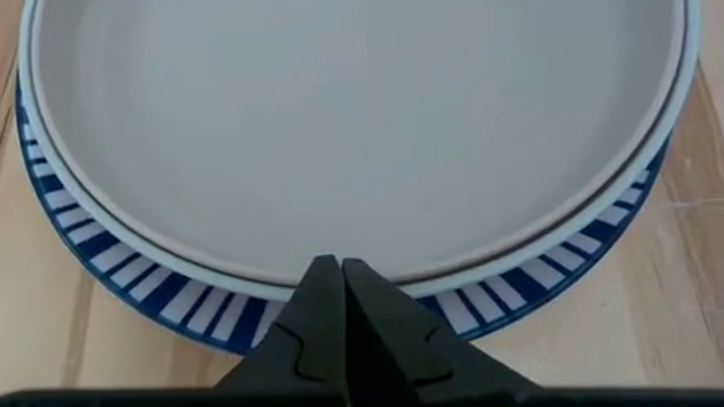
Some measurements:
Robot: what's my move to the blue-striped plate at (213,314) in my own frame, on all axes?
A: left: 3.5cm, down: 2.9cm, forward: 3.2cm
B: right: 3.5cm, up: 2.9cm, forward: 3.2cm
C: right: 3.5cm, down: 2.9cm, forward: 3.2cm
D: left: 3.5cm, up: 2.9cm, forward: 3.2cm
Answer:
A
